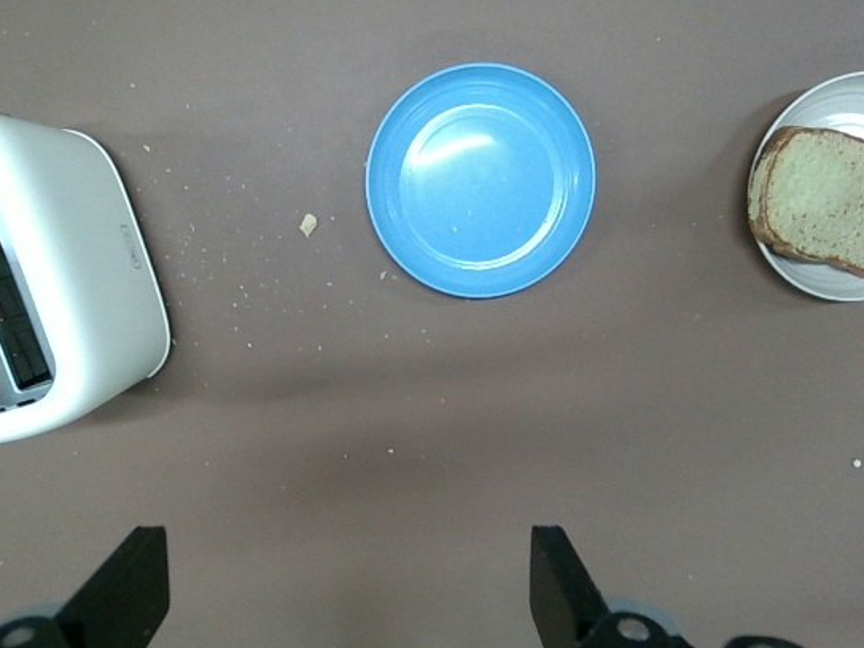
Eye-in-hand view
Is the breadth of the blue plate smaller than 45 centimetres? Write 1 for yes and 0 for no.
1
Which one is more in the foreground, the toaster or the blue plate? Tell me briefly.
The toaster, by the look of it.
